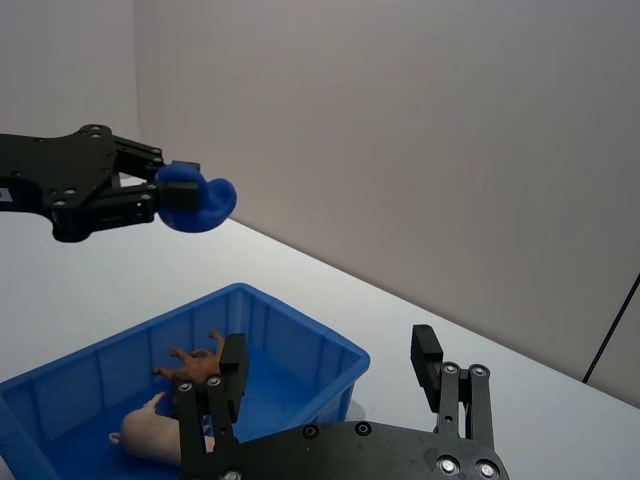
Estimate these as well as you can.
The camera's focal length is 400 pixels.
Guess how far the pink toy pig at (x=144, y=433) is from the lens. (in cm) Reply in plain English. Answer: The depth is 30.3 cm.
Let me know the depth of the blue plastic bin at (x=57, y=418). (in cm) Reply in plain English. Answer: About 30.7 cm.
